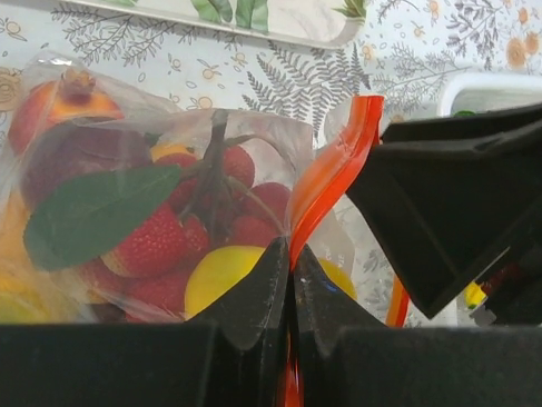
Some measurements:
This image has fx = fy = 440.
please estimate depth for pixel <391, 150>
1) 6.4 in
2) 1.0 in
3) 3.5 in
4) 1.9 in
1
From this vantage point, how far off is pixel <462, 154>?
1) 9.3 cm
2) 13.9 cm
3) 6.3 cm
2
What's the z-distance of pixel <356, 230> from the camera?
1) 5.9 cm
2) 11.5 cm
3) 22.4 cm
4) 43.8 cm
4
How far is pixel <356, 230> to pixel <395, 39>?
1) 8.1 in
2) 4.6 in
1
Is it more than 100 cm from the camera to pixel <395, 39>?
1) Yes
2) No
2
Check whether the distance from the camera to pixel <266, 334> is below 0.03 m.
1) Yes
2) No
2
